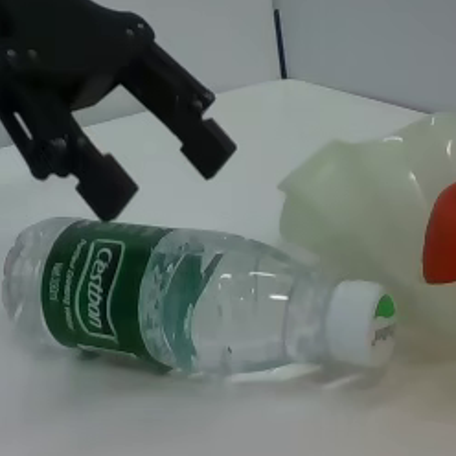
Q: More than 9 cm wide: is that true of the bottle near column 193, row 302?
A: No
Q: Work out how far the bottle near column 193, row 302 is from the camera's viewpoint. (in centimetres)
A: Roughly 46.6 cm from the viewpoint.
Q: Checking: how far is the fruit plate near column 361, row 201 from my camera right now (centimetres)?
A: Looks like 57.3 cm.
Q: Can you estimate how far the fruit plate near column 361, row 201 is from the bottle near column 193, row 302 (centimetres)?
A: My estimate is 14.5 cm.
